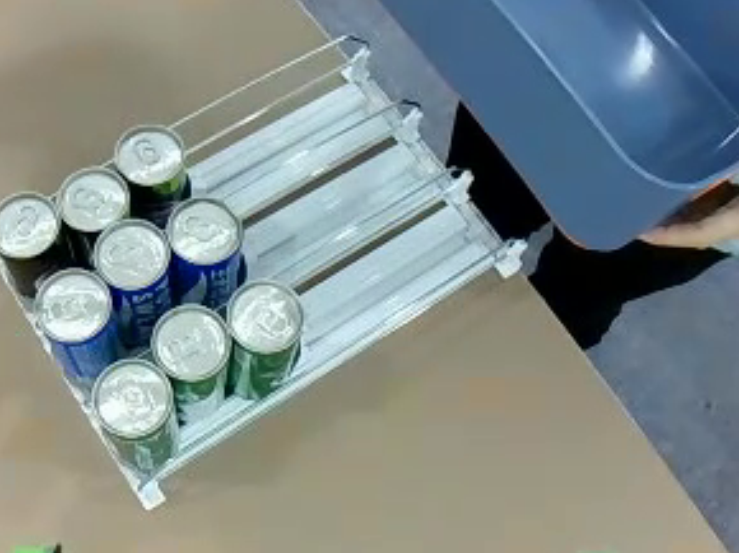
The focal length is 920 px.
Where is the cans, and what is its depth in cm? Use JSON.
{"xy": [136, 309], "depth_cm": 61.8}
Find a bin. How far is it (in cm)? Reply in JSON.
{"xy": [579, 19], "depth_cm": 61.3}
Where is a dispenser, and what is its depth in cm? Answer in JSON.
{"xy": [363, 187], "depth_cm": 79.6}
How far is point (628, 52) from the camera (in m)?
0.605
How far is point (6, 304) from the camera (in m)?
0.738
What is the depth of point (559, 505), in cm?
72.0
